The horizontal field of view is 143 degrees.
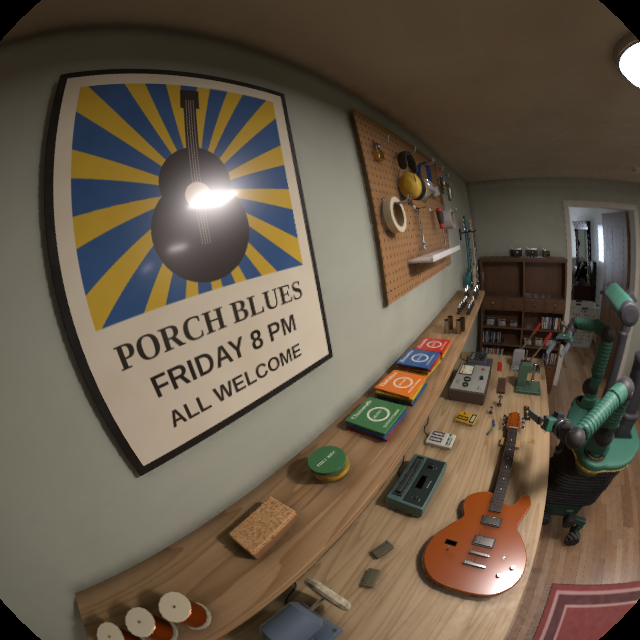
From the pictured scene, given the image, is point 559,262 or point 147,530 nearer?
point 147,530

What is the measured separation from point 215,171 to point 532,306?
2798 mm

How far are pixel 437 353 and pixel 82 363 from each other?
33.98 inches

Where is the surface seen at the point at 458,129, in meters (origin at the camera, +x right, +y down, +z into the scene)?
(0.679, -0.934, 0.879)

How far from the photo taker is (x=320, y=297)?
1.719ft

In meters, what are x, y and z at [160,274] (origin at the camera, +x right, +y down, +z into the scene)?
(-0.209, -0.060, 0.288)

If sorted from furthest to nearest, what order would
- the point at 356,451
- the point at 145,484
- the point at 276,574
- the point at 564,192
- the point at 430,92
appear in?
1. the point at 564,192
2. the point at 430,92
3. the point at 356,451
4. the point at 145,484
5. the point at 276,574

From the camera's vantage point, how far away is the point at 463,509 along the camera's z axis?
618 millimetres

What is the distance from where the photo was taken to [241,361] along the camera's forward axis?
1.286 feet

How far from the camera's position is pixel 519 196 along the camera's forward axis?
72.26 inches

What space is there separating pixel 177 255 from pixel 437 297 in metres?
1.21

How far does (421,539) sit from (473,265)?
2.15m

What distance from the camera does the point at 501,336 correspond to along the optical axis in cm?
242.7

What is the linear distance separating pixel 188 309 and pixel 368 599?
0.91 meters

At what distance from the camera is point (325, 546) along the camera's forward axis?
29.2 centimetres

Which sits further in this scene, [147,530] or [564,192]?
[564,192]

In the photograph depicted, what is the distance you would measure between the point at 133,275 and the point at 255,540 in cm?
42.5

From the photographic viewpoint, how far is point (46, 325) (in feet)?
0.60

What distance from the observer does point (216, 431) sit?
35.8 centimetres

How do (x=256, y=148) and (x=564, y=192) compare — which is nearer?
(x=256, y=148)

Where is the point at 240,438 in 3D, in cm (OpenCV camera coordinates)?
(-14.3, 21.3, 41.1)

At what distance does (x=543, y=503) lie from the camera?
501mm

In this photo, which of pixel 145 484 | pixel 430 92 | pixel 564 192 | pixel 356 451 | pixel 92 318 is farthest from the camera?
pixel 564 192
